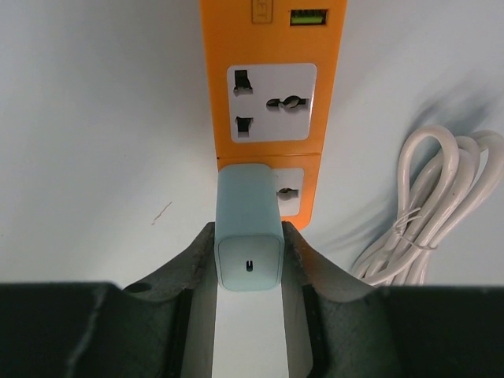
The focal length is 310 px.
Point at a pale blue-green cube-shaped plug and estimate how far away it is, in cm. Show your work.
Pixel: (250, 237)
Endpoints: (215, 227), (281, 227)
Apparent size = 281 - 215 = 66 px
Real size ≈ 2.5 cm
Depth = focal length · real size / apparent size = 310 · 2.5 / 66 = 11.7 cm
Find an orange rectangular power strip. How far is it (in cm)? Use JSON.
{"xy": [272, 79], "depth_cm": 11.5}
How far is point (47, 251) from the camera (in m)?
0.21
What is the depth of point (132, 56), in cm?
13.0
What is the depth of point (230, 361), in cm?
6.8
